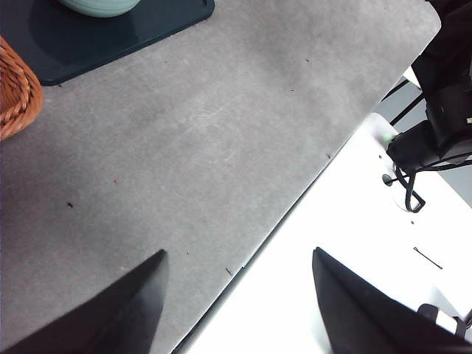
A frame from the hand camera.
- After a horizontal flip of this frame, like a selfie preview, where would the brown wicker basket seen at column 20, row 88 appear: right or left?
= right
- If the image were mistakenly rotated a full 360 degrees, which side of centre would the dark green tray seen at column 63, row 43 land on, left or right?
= left
